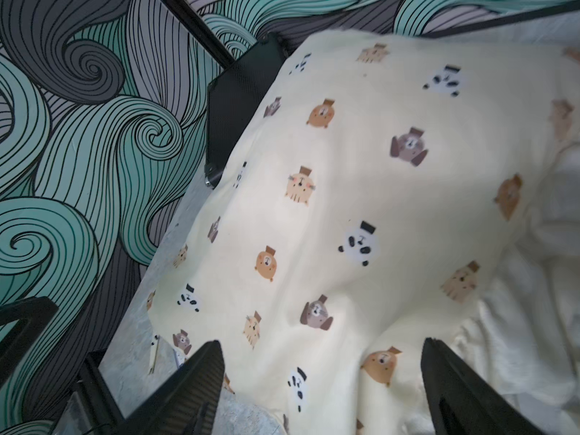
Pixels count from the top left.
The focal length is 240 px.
Input: Work out how far pixel (570, 81) is from the camera's viewpoint.
[A] 0.13 meters
[B] 0.18 meters
Output: [B] 0.18 meters
Input: Estimate depth: pixel (197, 367).
[A] 0.50 meters
[B] 0.15 meters
[C] 0.28 meters
[D] 0.08 meters
Output: [D] 0.08 meters
Input: What's the as-the-crow-flies distance from pixel (175, 40) to pixel (570, 81)?
[A] 0.20 meters
[B] 0.11 meters
[C] 0.38 meters
[D] 0.72 meters
Output: [D] 0.72 meters
Input: Pixel (340, 79) to pixel (25, 266), how far?
[A] 0.43 meters
[B] 0.63 meters
[C] 0.94 meters
Output: [B] 0.63 meters
